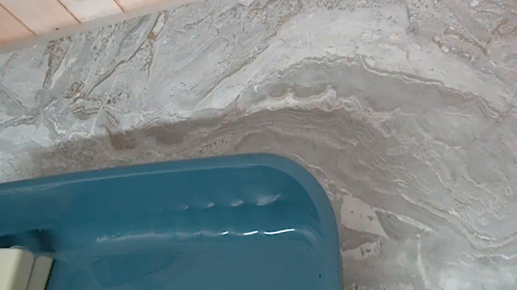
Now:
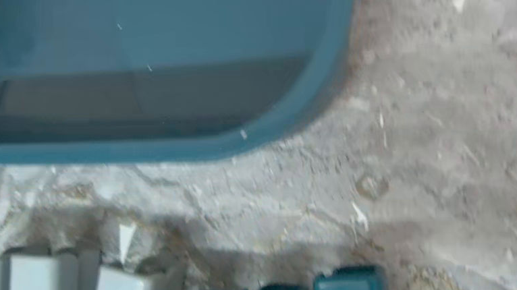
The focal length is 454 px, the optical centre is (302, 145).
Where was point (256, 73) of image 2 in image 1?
out of view
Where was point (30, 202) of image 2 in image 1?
out of view
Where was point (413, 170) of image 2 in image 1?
out of view
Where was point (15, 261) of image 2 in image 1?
out of view
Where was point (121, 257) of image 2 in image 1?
out of view
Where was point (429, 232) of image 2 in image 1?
out of view
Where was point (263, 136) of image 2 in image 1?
out of view
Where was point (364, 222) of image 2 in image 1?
out of view
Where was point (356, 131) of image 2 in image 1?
out of view
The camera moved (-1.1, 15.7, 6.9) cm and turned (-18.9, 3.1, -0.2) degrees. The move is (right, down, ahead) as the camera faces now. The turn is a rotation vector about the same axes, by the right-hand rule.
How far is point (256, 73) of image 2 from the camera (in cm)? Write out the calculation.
In image 1: out of view, so can't triangulate
Depth by eye ≈ 22.2 cm
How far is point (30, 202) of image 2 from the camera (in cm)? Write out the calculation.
In image 1: out of view, so can't triangulate
Depth by eye ≈ 26.2 cm
